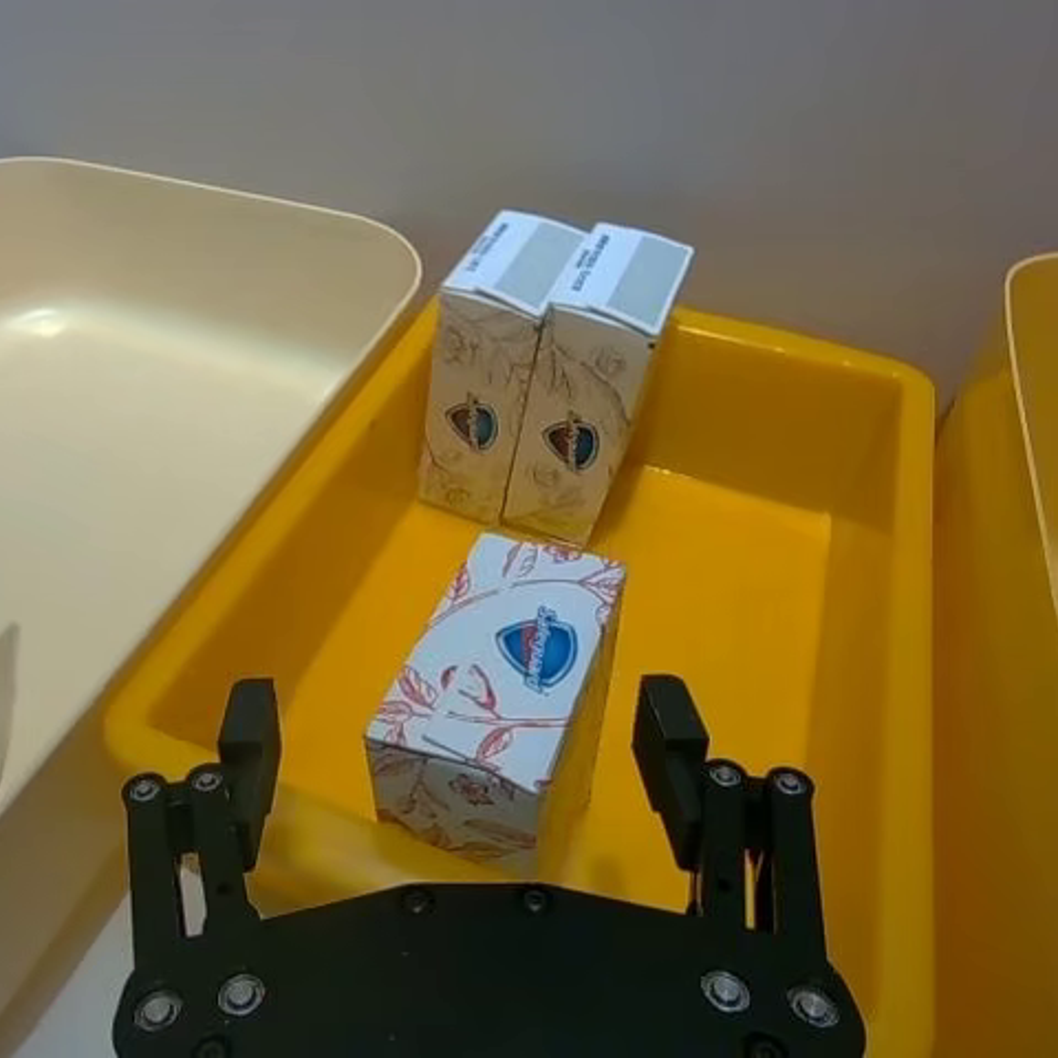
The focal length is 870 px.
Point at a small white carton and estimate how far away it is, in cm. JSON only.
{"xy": [486, 726], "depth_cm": 16.1}
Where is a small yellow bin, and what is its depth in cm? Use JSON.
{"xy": [765, 519], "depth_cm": 34.5}
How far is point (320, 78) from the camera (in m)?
0.332
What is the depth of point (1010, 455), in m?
0.211
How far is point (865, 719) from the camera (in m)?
0.219
